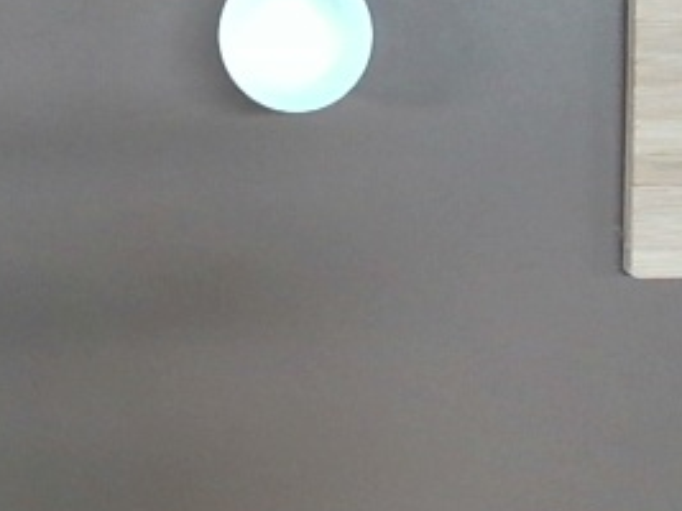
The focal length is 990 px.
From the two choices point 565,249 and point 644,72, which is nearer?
point 644,72

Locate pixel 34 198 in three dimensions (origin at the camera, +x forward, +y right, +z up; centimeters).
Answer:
(58.6, -18.3, 3.5)

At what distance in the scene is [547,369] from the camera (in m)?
0.604

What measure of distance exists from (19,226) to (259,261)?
146 mm

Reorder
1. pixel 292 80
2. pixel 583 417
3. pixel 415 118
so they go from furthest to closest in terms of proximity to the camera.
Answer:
pixel 583 417 > pixel 415 118 > pixel 292 80

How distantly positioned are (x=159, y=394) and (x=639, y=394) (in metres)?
0.291

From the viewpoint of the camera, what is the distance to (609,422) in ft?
2.003

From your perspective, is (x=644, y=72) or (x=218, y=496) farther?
(x=218, y=496)

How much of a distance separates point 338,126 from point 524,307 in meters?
0.155

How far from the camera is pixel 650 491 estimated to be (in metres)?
0.619

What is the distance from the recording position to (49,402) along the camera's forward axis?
613mm

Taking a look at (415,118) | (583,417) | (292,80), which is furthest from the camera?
(583,417)

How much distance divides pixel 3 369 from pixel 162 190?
150 mm

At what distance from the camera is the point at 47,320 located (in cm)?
60.2

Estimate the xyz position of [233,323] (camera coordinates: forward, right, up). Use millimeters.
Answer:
(601, -65, -40)

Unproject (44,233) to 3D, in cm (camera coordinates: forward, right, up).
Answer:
(59.1, -17.8, 1.4)

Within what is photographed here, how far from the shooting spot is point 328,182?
0.582m

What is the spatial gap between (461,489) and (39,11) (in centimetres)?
38.3

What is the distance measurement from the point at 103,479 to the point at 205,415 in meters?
0.077

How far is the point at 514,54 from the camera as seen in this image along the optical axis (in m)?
0.565

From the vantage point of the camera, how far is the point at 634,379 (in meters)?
0.604

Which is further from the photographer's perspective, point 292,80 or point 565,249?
point 565,249

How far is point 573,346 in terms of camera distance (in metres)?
0.601
